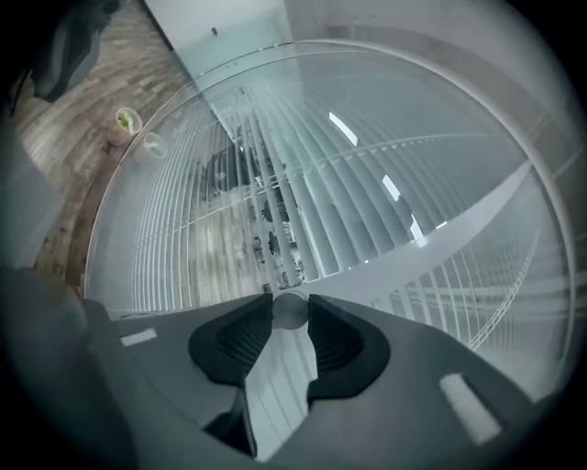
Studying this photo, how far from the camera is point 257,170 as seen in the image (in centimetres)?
22.2

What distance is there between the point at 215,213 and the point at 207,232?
0.034 m

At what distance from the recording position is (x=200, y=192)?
9.21 inches

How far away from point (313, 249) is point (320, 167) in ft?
0.415

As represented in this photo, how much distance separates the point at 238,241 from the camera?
18.2 cm

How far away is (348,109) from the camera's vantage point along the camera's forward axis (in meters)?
0.233

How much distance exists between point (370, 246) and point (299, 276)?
85 mm

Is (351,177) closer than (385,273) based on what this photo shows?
No

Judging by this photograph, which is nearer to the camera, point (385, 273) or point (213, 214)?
point (385, 273)

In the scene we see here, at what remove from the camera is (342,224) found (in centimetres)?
16.0

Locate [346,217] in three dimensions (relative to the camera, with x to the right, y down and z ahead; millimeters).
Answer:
(64, -18, 163)

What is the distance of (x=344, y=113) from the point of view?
231mm

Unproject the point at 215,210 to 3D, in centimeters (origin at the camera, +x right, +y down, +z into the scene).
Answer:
(-12.9, -3.5, 21.0)

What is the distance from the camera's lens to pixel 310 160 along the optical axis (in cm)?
20.5

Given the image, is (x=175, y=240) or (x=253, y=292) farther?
(x=175, y=240)

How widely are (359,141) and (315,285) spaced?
0.781ft

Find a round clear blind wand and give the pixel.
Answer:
(291,308)

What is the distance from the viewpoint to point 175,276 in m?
0.180
